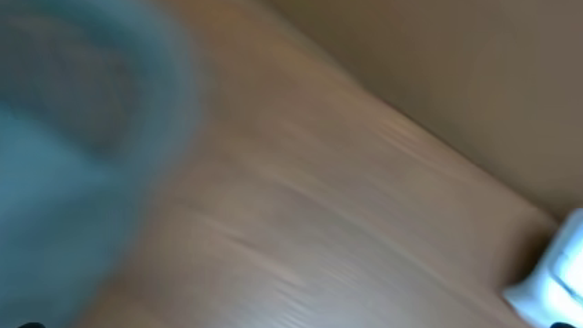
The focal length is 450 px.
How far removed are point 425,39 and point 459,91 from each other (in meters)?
0.08

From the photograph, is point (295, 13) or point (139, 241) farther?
point (295, 13)

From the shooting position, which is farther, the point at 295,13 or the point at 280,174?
the point at 295,13

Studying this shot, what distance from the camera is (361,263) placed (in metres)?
0.52

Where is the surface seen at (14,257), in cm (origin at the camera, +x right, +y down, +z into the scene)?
(-26.5, 8.9, 41.1)

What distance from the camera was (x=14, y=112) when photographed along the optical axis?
0.47 meters

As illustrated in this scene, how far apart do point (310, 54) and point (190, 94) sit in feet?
0.56

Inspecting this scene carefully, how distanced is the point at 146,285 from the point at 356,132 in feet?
1.03

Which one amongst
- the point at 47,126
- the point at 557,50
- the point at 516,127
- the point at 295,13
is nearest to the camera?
the point at 557,50

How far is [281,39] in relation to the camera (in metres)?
0.61

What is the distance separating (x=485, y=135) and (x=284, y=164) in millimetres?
257

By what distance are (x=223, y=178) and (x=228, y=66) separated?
0.15 metres

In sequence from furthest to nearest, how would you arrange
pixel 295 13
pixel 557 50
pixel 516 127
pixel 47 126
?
pixel 295 13 > pixel 516 127 > pixel 47 126 > pixel 557 50

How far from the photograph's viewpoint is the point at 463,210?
22.75 inches

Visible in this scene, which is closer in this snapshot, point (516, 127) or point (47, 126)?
point (47, 126)

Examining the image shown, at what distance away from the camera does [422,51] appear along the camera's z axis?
1.735 ft

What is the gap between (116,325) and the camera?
43.8 cm

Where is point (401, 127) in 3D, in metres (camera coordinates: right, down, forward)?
(0.145, -0.047, 0.601)

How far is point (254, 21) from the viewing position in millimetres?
606

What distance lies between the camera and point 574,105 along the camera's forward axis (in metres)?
0.47

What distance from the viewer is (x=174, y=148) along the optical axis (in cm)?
51.8

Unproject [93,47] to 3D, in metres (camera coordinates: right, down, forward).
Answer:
(-0.238, -0.139, 0.536)

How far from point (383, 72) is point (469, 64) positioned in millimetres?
113
